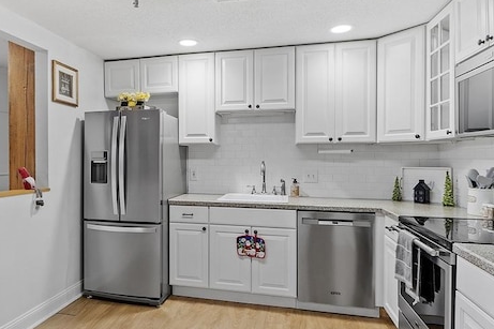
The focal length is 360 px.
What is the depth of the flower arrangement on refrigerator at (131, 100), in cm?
338.5
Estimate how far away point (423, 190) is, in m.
3.07
